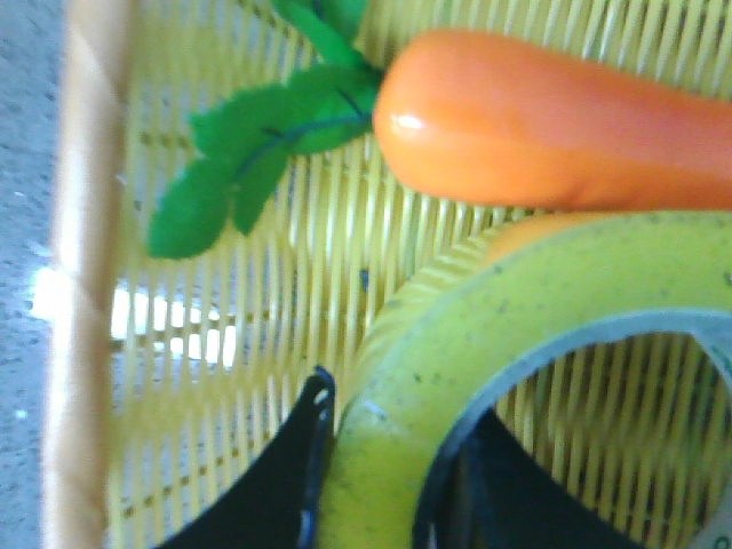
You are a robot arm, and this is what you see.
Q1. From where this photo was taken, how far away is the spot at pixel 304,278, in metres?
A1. 0.171 metres, roughly.

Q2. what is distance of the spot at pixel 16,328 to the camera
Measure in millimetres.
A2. Close to 191 millimetres.

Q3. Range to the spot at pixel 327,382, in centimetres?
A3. Around 16.5 centimetres.

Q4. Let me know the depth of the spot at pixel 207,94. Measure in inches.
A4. I'd estimate 5.3 inches.

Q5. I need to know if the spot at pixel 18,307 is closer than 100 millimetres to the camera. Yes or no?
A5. No.

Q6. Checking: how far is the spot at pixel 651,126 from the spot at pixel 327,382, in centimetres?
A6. Close to 10.9 centimetres.

